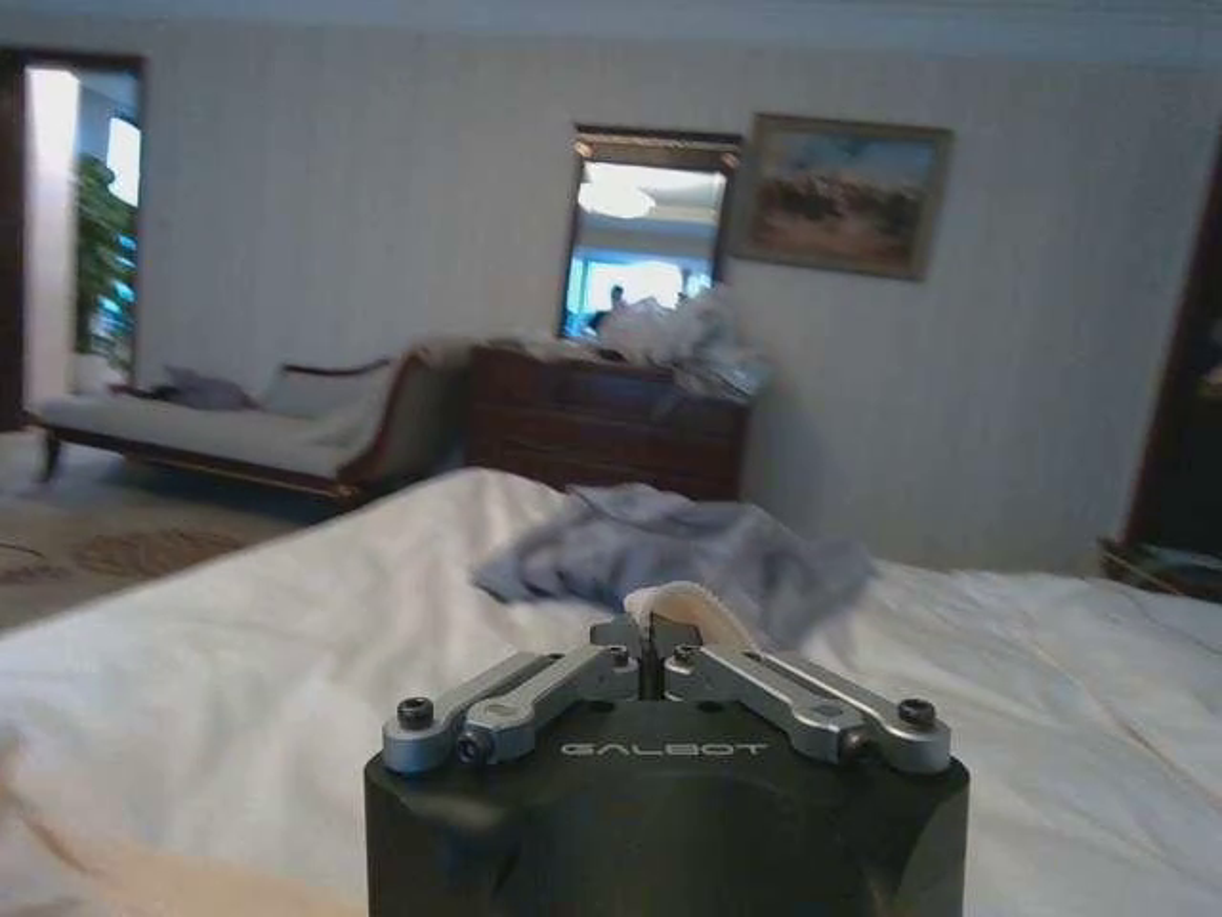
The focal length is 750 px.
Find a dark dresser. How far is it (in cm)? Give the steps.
Pixel: (554, 421)
Opposite edges: (469, 407), (743, 446)
Size in pixels = sqrt((743 - 469)**2 + (446 - 407)**2) = 277 px
True size ~ 113.5 cm
Distance from the camera = focal length * true size / size in pixels = 750 * 113.5 / 277 = 307.3 cm
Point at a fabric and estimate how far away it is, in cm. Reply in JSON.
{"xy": [621, 539], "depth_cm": 92.4}
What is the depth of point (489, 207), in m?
3.518
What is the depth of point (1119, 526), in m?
3.089
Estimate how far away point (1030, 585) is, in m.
1.318
